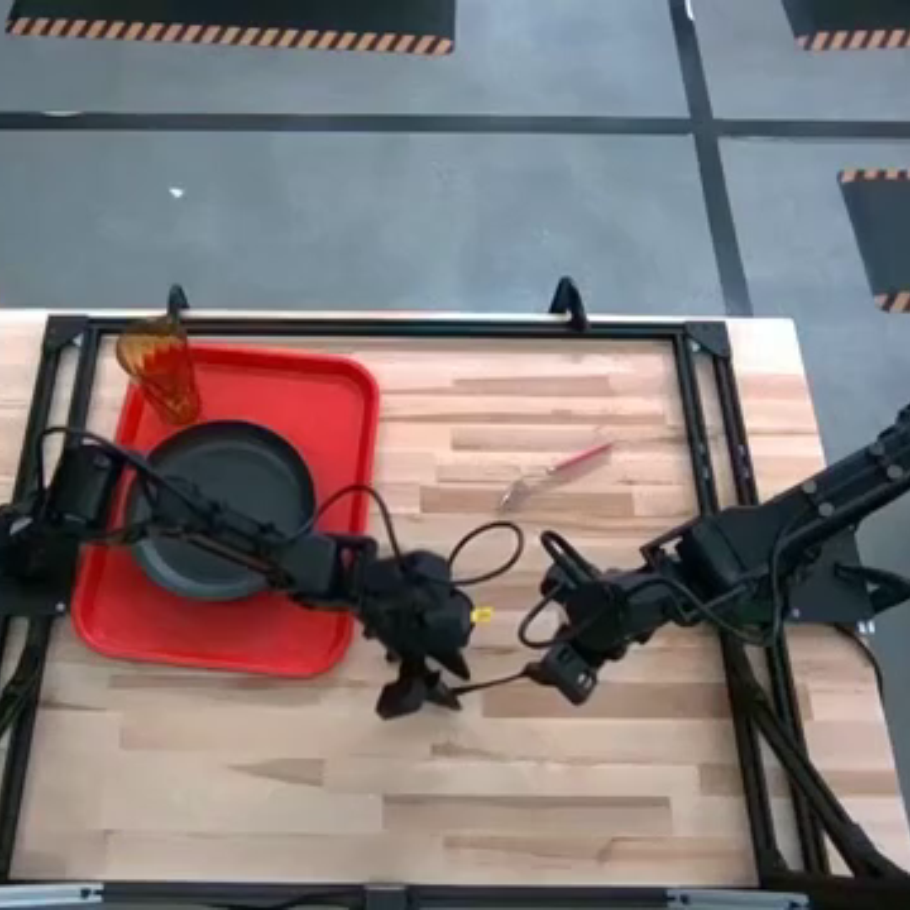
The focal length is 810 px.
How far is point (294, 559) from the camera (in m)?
0.81
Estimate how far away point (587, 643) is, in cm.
81.4
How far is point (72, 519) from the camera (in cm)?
70.8
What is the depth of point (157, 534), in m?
0.73
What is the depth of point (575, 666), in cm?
78.0
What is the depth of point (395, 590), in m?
0.82
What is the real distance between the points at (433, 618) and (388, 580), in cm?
9.2
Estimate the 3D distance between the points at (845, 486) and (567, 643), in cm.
28.5
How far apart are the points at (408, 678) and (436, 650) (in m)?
0.11
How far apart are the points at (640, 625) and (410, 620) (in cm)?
26.3
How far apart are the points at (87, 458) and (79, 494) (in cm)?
3.4
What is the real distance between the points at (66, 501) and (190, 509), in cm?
10.6
